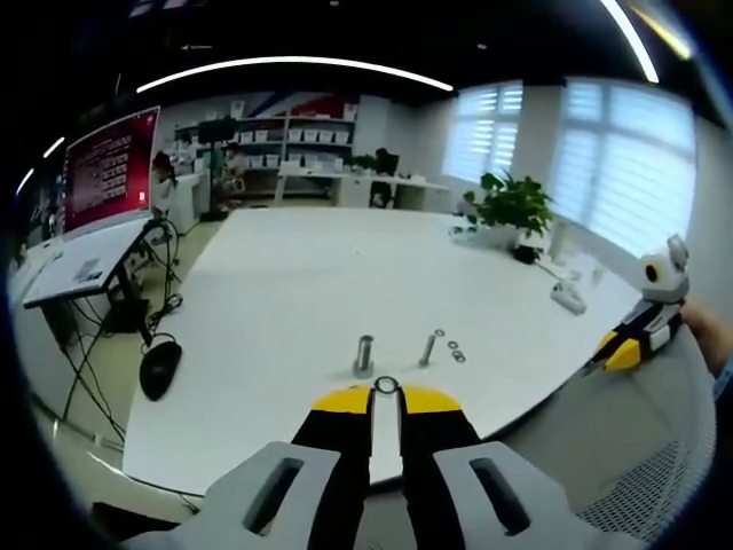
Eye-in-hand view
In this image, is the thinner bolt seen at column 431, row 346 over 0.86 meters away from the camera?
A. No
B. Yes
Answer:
A. No
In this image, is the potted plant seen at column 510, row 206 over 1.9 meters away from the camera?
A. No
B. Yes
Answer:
A. No
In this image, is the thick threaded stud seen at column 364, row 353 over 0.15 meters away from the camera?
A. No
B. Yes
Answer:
B. Yes
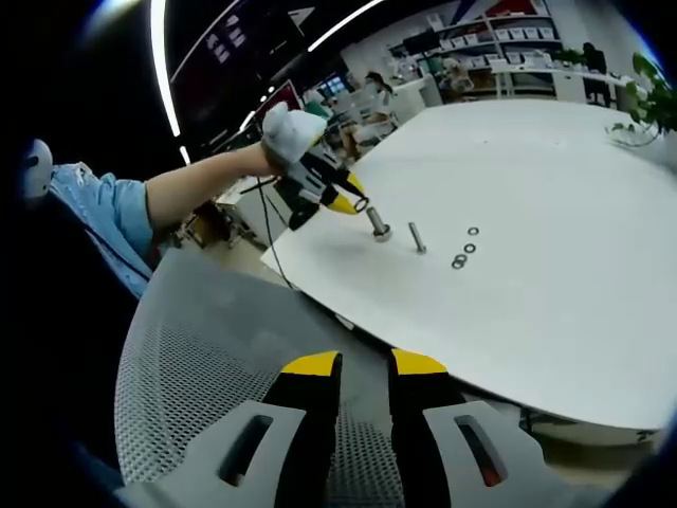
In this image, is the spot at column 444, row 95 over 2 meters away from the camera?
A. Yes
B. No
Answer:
A. Yes
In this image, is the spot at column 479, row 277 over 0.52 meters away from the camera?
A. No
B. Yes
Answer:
A. No
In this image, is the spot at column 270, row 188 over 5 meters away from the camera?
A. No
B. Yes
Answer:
A. No
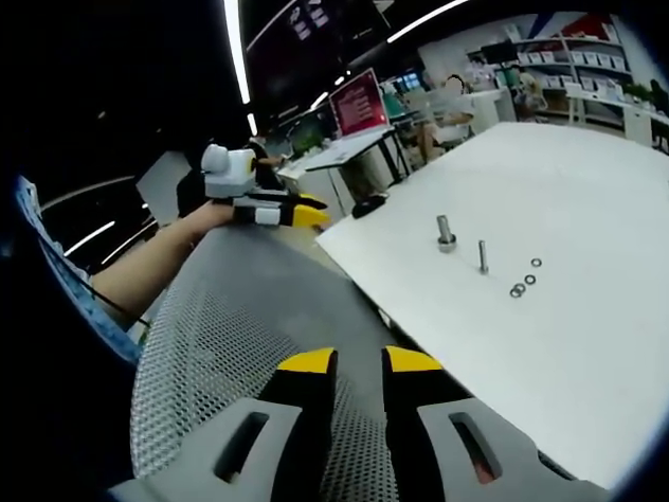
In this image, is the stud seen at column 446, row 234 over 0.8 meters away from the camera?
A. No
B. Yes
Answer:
A. No
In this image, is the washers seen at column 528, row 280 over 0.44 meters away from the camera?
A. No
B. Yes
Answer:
A. No
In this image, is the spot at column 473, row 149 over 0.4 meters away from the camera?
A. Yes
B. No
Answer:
A. Yes
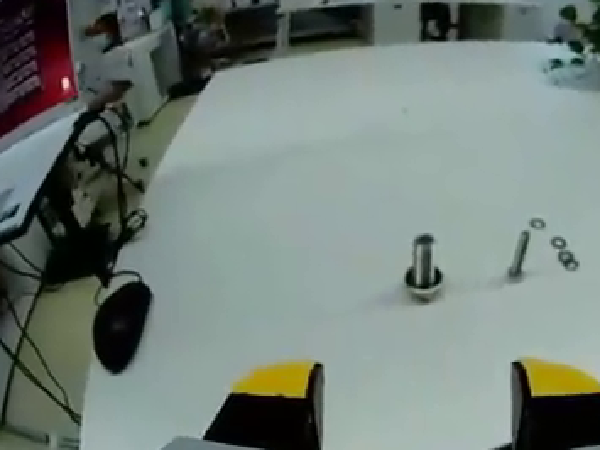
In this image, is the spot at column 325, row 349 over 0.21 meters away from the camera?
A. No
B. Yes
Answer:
B. Yes
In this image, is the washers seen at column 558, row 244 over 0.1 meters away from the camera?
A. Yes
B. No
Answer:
A. Yes
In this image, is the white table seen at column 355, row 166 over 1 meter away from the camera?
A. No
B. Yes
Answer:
A. No
